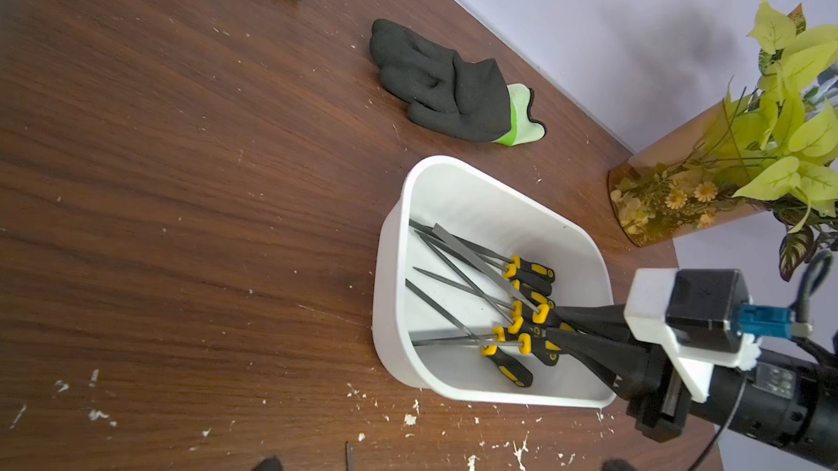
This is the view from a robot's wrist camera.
Input: The white storage box @ 452,194 - right of the hand or not? Return a boolean.
Output: True
Input: The black glove @ 455,92 - right of the hand or not? Return a boolean.
Output: True
Input: How deep is the black glove @ 455,92 relative to the fingertips, in the gripper's pointing direction (cm)? A rough figure will do. Spell it out.
Output: Thirty-three centimetres
Input: How much more forward travel do the fingers need to be level with the white storage box @ 452,194 (cm)? A rough figure will do. Spell it out.
Output: Twenty-one centimetres
